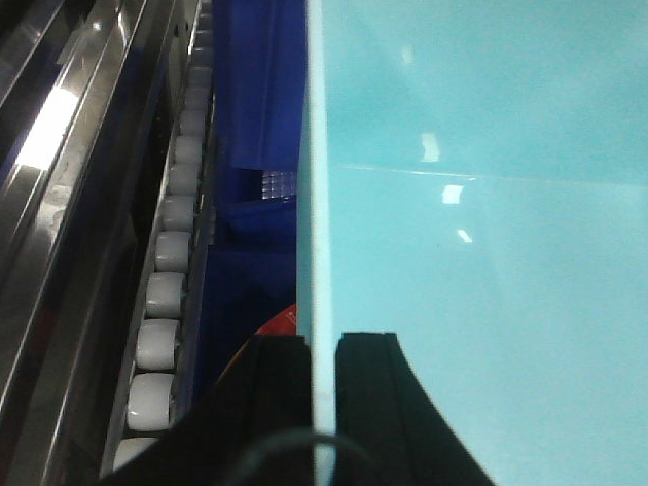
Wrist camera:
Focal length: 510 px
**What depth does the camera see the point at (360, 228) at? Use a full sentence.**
Measured from the camera, the point at (360, 228) is 238 millimetres away.

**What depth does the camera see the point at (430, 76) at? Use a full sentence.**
Measured from the camera, the point at (430, 76) is 219 millimetres away.

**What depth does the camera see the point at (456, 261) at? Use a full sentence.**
Measured from the camera, the point at (456, 261) is 232 millimetres away.

